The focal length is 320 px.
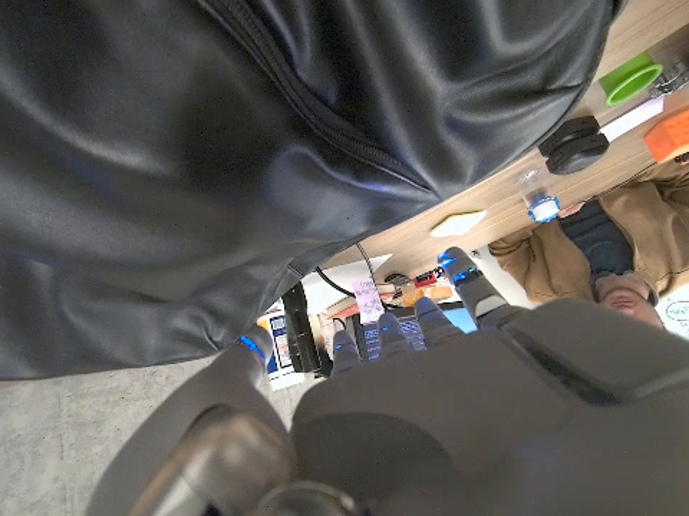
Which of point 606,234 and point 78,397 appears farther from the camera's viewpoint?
point 606,234

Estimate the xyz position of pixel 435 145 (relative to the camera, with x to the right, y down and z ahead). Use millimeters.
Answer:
(53, -60, 192)

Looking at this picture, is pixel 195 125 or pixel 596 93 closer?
pixel 195 125

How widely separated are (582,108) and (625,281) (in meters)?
0.853

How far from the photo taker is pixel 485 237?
987mm

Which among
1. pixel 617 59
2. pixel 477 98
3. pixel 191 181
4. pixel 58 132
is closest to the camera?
pixel 58 132

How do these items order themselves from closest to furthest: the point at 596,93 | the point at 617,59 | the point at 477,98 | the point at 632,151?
1. the point at 477,98
2. the point at 617,59
3. the point at 596,93
4. the point at 632,151

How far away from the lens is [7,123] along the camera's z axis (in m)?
0.099

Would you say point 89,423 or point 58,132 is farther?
point 89,423

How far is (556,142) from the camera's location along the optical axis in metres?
0.491

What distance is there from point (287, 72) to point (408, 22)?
0.182ft

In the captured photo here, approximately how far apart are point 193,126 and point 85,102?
0.032 meters

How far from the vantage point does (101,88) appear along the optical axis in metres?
0.100

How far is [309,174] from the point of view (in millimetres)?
149

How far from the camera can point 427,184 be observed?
0.667ft

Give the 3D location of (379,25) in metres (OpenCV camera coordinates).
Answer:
(0.014, -0.089, 0.139)

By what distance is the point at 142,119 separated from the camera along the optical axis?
11.0 centimetres

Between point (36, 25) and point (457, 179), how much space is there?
207 millimetres

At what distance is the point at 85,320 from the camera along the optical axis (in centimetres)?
22.7

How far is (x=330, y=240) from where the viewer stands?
9.81 inches

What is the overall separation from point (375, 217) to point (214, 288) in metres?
0.173

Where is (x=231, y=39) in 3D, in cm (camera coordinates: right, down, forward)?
(-4.0, -7.0, 11.3)

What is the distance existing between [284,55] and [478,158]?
0.451ft
